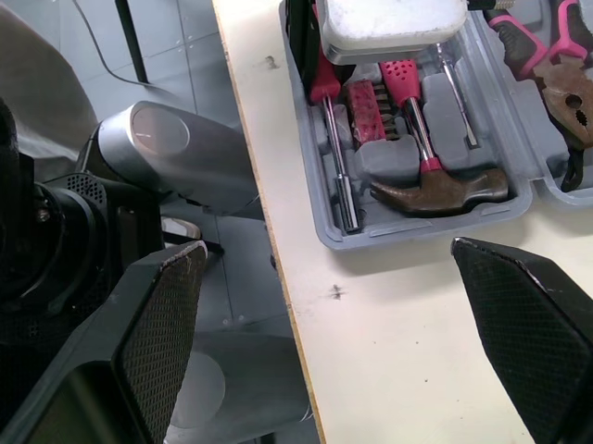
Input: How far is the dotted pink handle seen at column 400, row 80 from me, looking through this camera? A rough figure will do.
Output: 0.23 metres
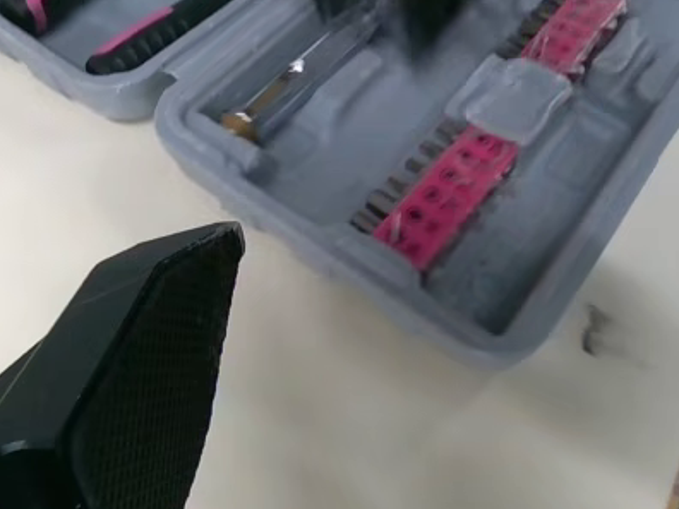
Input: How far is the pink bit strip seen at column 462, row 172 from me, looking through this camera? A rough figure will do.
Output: 0.18 metres
